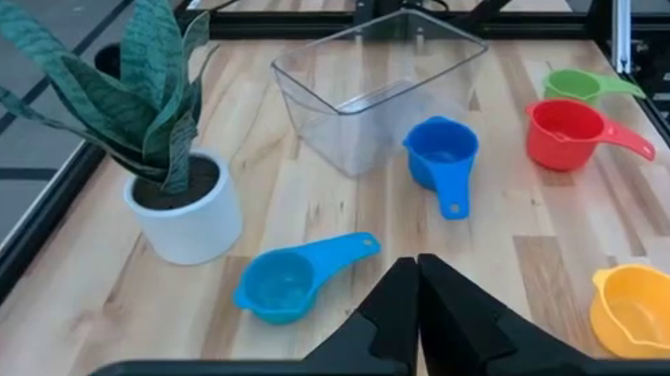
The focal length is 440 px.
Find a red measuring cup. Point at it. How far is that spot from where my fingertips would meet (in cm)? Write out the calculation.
Where the fingertips would meet: pixel (415, 275), depth ≈ 11.0 cm
Red measuring cup: pixel (569, 127), depth ≈ 53.7 cm
Ahead = object depth − fingertip depth = 53.7 − 11.0 = 42.7 cm
Right of the fingertips ≈ 23.1 cm
Down from the fingertips ≈ -10.8 cm
Straight-line distance = √(ahead² + right² + down²) = √(42.7² + 23.1² + (-10.8)²) = 49.7 cm
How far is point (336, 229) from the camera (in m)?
0.47
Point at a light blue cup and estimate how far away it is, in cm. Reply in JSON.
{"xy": [285, 275], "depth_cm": 40.2}
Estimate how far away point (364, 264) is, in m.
0.43
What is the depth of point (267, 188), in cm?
50.7
